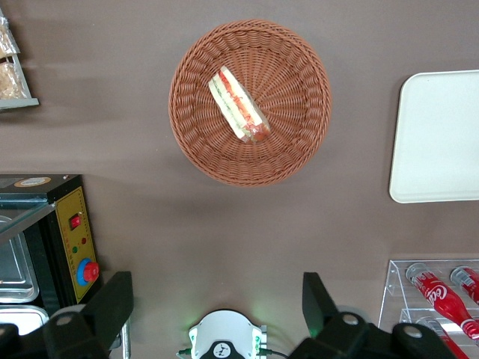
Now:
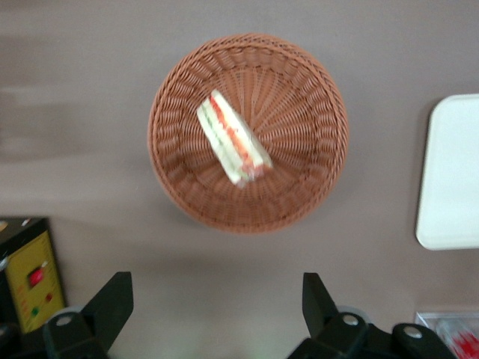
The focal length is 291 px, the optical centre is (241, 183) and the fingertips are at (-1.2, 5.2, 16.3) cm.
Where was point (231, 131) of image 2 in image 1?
[237, 98]
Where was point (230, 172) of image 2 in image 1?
[236, 130]
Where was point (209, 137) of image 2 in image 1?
[219, 104]
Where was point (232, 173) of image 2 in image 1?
[237, 130]
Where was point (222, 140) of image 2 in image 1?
[230, 105]
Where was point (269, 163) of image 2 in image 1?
[267, 126]
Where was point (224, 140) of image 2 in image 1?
[231, 106]
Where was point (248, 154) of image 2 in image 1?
[250, 116]
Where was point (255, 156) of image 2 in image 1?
[256, 117]
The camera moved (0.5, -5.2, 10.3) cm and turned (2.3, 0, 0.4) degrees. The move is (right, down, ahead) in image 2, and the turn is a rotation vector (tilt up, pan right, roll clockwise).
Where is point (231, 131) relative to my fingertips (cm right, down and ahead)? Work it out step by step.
Match in image 1: (237, 98)
Lens distortion: small
Corrected for the turn = (237, 98) rotated by (-2.3, 0, -0.4) degrees = (236, 111)
Parallax in y = 111 - 131 = -20 px
Pixels from centre = 111 - 183 = -72 px
Depth = (focal length * move down - pixels from centre * move ahead) / parallax = (291 * (-5.2) - (-72) * 10.3) / (-20) = (-1513.2 - (-741.6)) / (-20) = -771.6 / (-20) = 38.6 cm
Right of the camera = (x - centre x) * depth / focal length = (231 - 241) * 38.6 / 291 = -1.3 cm
Down from the camera = (y - centre y) * depth / focal length = (131 - 183) * 38.6 / 291 = -6.9 cm
Offset = (right, down, depth) - fingertips = (-1.3, -6.9, 38.6) - (-1.2, 5.2, 16.3) = (-0.1, -12.1, 22.3) cm
Would closing now pinch that exact spot? no
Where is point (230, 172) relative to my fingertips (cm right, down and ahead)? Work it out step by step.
Match in image 1: (236, 130)
Lens distortion: small
Corrected for the turn = (236, 130) rotated by (-2.3, 0, -0.4) degrees = (236, 142)
Parallax in y = 142 - 172 = -30 px
Pixels from centre = 142 - 183 = -41 px
Depth = (focal length * move down - pixels from centre * move ahead) / parallax = (291 * (-5.2) - (-41) * 10.3) / (-30) = (-1513.2 - (-422.3)) / (-30) = -1090.9 / (-30) = 36.4 cm
Right of the camera = (x - centre x) * depth / focal length = (230 - 241) * 36.4 / 291 = -1.4 cm
Down from the camera = (y - centre y) * depth / focal length = (172 - 183) * 36.4 / 291 = -1.4 cm
Offset = (right, down, depth) - fingertips = (-1.4, -1.4, 36.4) - (-1.2, 5.2, 16.3) = (-0.2, -6.6, 20.1) cm
Would closing now pinch that exact spot? no
